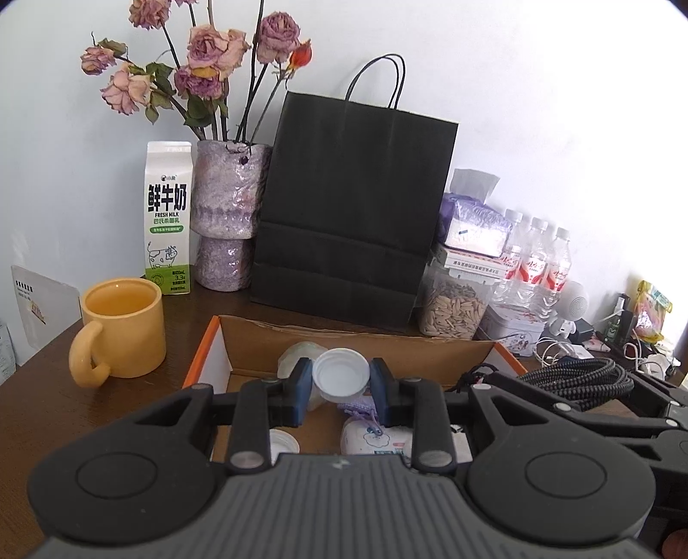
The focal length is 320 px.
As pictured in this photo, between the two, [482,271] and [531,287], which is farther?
[531,287]

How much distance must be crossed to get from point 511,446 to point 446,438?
0.61 inches

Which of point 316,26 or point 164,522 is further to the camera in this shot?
point 316,26

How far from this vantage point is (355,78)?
44.8cm

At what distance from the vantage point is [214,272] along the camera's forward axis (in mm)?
489

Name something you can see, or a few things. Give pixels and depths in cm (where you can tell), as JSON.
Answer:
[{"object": "cardboard box", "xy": [344, 340]}, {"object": "white cap", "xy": [340, 377], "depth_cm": 14.6}]

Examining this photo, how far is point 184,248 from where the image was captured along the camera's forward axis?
1.436 ft

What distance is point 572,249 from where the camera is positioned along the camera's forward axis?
54.3 centimetres

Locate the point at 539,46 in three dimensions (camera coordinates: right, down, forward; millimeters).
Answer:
(387, -470, 400)

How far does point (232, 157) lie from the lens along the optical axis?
41.2cm

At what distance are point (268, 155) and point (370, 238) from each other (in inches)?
7.74

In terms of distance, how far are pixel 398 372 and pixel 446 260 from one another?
16.3cm

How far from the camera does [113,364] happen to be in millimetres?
259

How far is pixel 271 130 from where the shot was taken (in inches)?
19.12

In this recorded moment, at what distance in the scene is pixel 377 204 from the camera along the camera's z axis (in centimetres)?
43.8

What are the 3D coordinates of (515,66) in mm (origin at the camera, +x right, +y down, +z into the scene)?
(323, -409, 426)

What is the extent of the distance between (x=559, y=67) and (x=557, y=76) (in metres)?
0.02

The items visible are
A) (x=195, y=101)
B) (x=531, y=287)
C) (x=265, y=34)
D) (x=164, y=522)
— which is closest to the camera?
(x=164, y=522)
